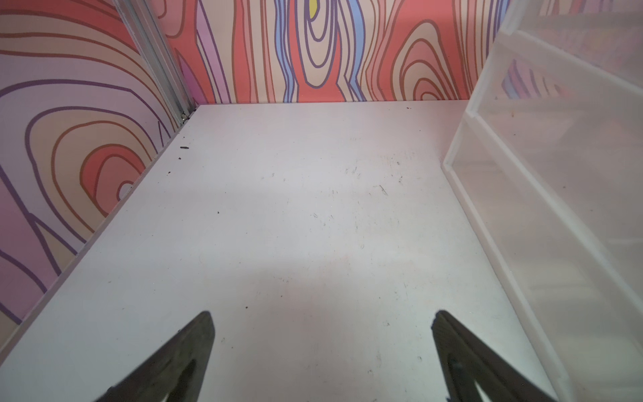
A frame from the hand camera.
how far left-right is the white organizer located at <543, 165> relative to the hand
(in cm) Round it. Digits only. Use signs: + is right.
15

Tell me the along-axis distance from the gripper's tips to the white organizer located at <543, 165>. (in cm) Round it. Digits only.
9

